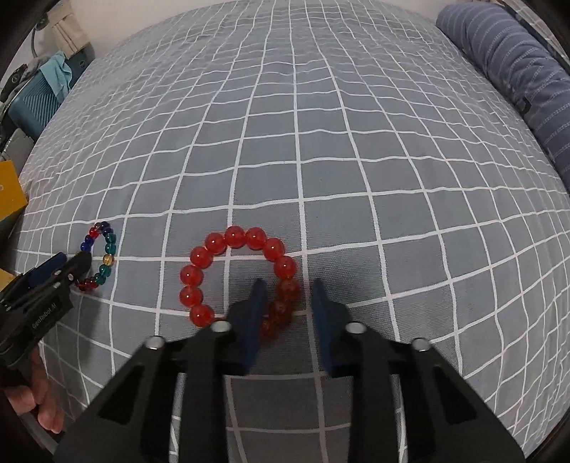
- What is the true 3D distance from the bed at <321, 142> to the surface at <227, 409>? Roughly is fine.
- The distance of the bed at <321, 142> from the surface at <227, 409> is about 206 millimetres.
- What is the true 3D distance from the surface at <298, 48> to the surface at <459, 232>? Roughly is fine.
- The distance of the surface at <298, 48> from the surface at <459, 232> is about 378 millimetres.
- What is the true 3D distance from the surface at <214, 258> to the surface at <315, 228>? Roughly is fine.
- The distance of the surface at <214, 258> from the surface at <315, 228> is about 67 millimetres.
